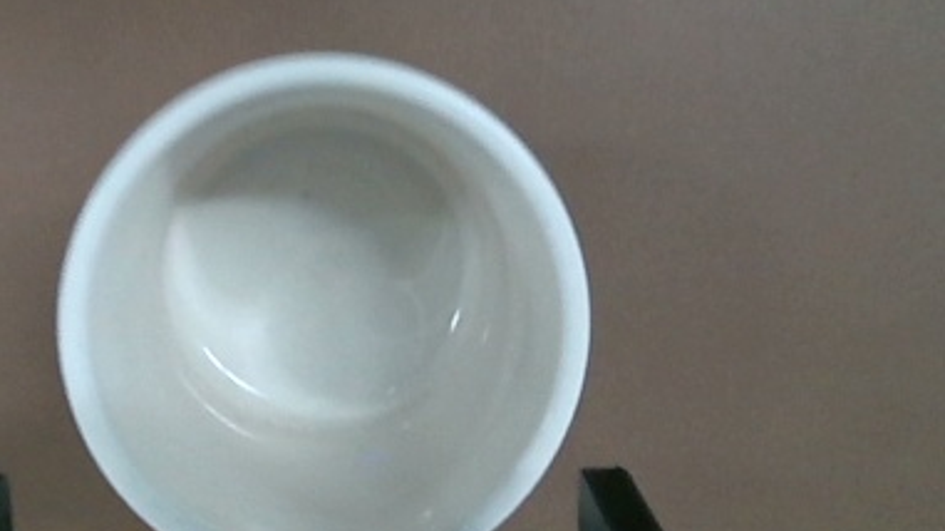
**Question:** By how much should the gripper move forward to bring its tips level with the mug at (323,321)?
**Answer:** 0.091 m.

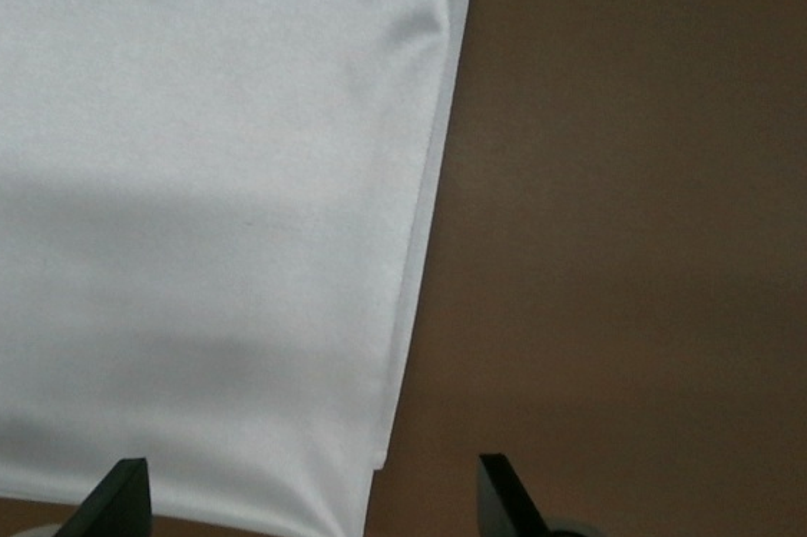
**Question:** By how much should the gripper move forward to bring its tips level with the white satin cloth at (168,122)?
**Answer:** 0.113 m.

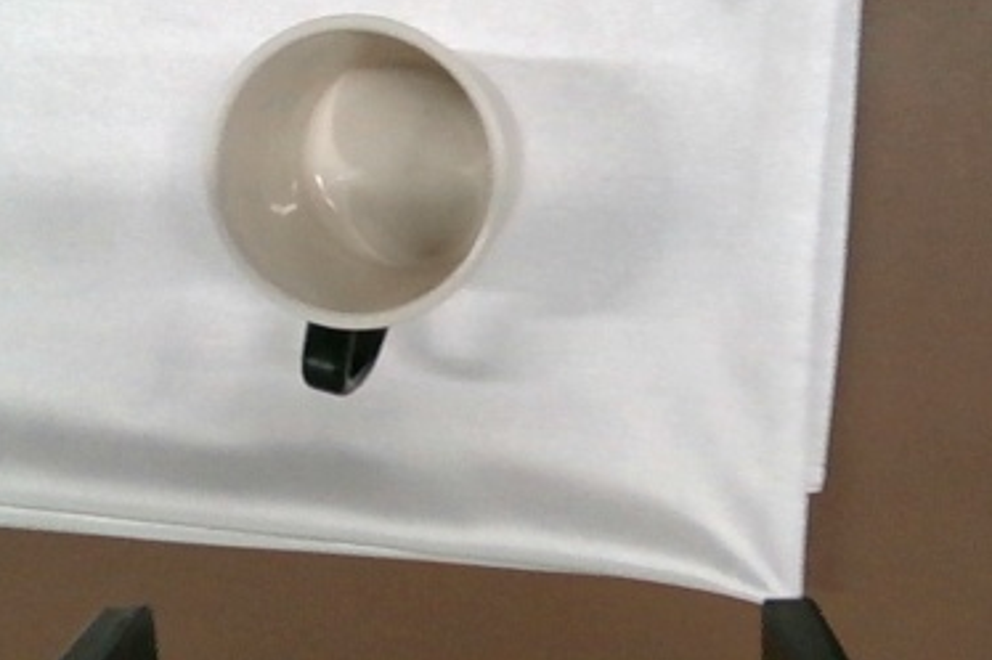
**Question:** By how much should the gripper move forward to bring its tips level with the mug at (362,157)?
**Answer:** 0.242 m.

